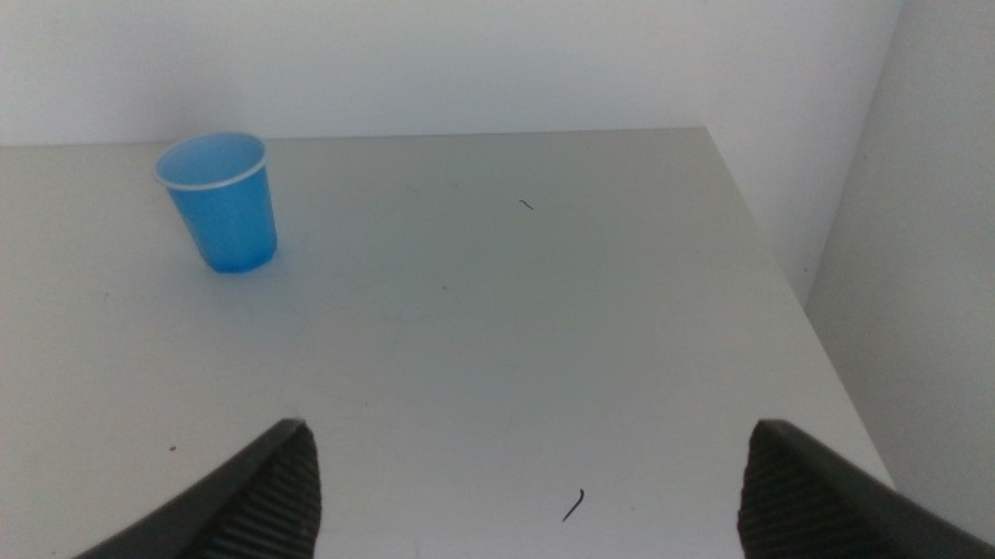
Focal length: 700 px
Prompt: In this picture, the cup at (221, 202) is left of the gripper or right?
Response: Easy: left.

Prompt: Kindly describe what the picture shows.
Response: The picture shows a blue cup standing on a pale, lightly marked surface beside white walls, with two dark ridged gripper fingers at the lower edge.

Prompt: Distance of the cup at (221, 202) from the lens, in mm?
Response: Roughly 446 mm from the viewpoint.

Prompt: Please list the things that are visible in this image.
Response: A blue cup, a pale flat surface with a few dark marks, white walls and two dark gripper fingers are visible.

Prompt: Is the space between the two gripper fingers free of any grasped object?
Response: Yes, nothing is being grasped.

